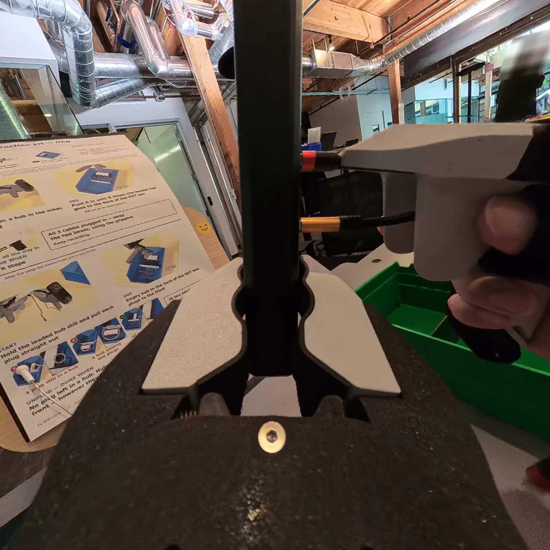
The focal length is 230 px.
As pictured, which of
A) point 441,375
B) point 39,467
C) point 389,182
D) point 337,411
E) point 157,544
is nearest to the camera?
point 157,544

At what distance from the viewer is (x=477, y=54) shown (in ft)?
14.478

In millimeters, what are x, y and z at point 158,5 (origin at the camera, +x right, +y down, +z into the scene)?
(-1253, -2889, 2477)

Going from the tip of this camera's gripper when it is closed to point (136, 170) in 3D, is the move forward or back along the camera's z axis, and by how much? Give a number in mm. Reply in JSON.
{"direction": "forward", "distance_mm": 248}

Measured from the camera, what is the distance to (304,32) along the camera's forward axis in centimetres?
385.1

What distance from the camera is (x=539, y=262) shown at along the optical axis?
81mm

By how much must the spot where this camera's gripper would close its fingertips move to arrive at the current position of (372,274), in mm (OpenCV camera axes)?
(303, 6, 568)

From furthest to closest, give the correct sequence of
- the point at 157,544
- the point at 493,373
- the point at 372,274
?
the point at 372,274
the point at 493,373
the point at 157,544

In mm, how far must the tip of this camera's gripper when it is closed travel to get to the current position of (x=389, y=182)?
76

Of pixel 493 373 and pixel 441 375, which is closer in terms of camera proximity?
pixel 493 373

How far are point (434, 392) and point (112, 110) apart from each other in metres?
4.348

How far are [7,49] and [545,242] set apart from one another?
3033mm

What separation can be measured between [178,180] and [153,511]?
4904 millimetres

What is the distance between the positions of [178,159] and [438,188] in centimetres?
469.9

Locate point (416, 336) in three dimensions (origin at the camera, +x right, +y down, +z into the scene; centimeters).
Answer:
(18.5, 8.0, 30.2)

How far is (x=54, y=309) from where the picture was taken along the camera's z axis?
290 millimetres

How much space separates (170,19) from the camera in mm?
2422

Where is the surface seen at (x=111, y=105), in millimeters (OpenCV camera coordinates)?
(-2168, -2252, 3062)

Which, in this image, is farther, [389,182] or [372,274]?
[372,274]

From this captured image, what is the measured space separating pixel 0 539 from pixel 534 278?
0.620 metres

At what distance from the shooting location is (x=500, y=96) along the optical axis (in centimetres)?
189.7

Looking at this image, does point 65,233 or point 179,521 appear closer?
point 179,521

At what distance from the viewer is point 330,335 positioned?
3.09 inches

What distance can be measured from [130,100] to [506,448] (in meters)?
4.519

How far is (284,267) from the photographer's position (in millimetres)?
94

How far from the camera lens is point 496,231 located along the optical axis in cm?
8.4

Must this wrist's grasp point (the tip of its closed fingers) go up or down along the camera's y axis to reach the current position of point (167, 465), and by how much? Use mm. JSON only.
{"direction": "down", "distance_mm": 45}
